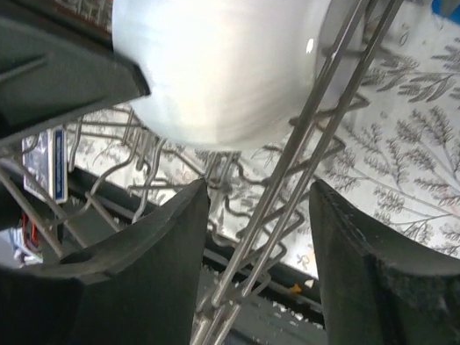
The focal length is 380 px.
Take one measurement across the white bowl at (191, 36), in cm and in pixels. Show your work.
Real span ≈ 7.9 cm
Edges: (113, 36), (334, 36)
Span in the image = 334 − 113 = 221 px
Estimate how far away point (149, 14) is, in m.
0.125
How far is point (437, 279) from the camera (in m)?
0.043
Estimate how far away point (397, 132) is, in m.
0.217
